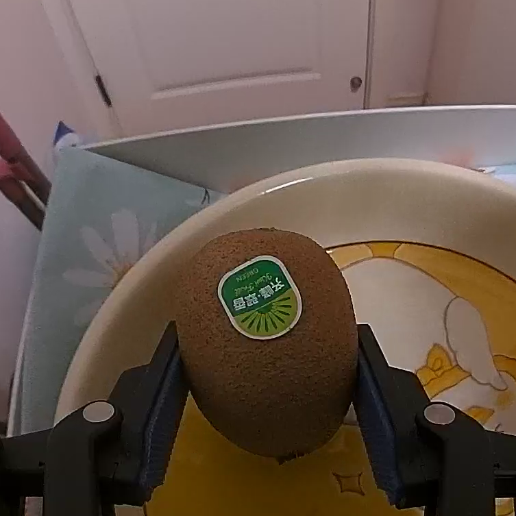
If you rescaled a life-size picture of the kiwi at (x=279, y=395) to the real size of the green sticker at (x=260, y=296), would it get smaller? yes
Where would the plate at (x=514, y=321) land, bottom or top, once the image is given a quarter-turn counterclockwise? top
